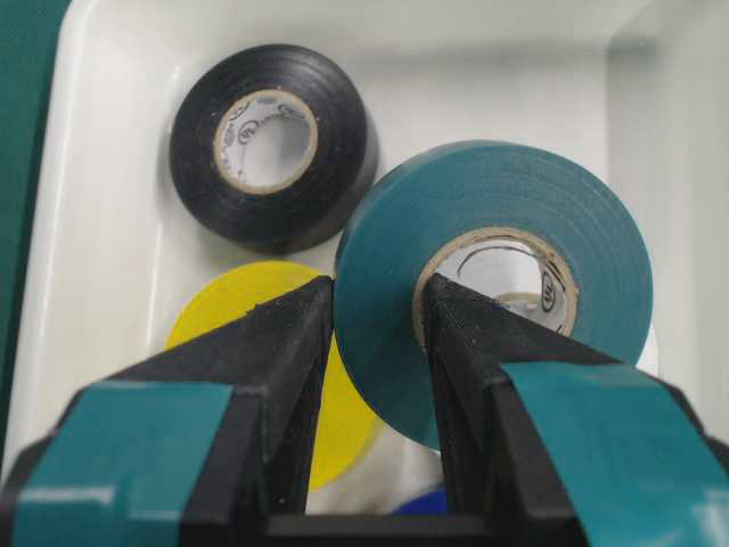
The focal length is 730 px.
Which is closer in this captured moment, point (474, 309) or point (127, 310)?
point (474, 309)

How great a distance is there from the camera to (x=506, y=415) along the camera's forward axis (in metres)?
0.081

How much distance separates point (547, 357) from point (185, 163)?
179mm

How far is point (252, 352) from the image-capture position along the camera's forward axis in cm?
11.0

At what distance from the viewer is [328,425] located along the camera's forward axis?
0.732 feet

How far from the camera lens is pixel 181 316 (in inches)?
9.50

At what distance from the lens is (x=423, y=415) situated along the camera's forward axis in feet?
0.485

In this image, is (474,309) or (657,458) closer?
(657,458)

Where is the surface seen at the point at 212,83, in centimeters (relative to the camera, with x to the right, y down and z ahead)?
(-4.9, -6.4, 25.2)

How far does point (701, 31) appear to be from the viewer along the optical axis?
220 mm

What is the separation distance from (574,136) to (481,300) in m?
0.140

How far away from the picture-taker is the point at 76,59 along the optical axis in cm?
24.3

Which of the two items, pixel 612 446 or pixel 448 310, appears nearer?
pixel 612 446

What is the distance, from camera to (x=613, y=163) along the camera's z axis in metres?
0.241

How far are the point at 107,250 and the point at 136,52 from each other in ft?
0.237

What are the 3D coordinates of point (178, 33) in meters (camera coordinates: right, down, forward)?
(-0.063, -0.085, 0.263)

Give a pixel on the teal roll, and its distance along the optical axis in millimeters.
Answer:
(501, 218), 140 millimeters

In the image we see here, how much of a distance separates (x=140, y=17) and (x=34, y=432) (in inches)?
5.69
